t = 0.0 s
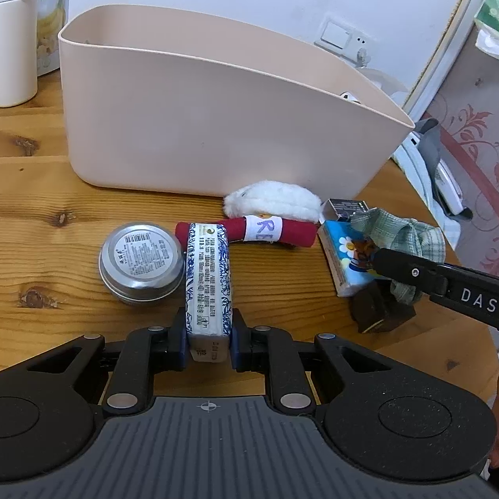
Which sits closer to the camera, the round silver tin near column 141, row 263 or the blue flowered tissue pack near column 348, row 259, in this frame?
The round silver tin

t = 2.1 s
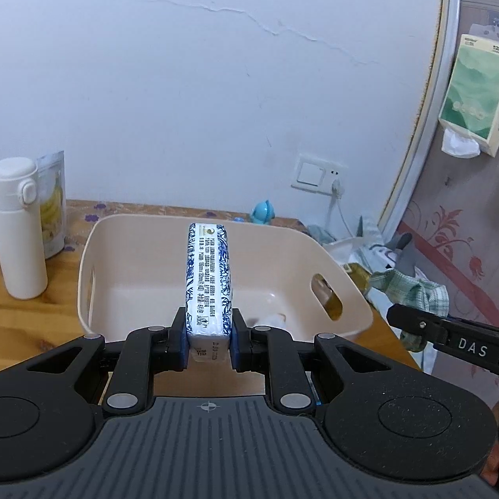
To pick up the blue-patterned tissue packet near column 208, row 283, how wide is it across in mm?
20 millimeters

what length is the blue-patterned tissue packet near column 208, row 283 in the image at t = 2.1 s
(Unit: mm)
68 millimeters

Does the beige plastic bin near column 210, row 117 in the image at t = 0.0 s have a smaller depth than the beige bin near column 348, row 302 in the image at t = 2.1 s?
Yes

